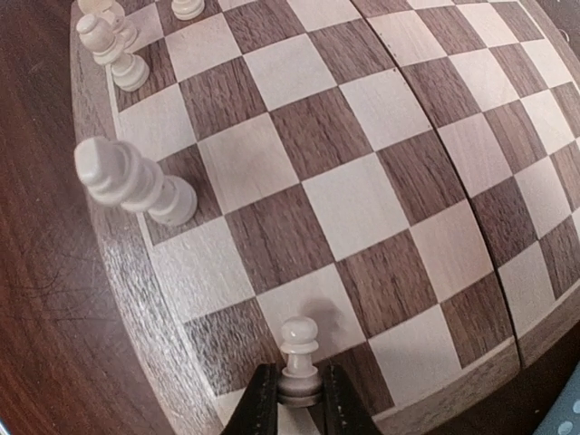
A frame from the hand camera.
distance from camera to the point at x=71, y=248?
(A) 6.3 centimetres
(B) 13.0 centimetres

B

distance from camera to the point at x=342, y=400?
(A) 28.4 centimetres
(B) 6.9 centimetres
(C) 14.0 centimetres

B

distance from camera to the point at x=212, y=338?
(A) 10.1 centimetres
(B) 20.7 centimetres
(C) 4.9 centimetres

A

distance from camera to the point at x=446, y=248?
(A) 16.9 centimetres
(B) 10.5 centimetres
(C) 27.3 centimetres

B

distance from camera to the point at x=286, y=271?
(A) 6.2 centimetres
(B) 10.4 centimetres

B

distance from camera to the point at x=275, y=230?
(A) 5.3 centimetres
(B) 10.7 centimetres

B

